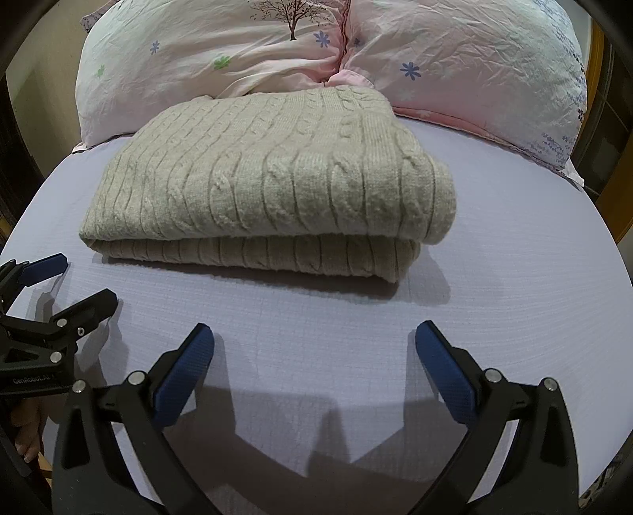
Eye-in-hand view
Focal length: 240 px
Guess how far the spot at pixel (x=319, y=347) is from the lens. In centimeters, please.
11.1 centimeters
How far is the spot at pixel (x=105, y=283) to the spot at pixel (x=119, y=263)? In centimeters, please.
2.0 centimeters
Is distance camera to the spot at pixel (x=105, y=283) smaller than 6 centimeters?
No
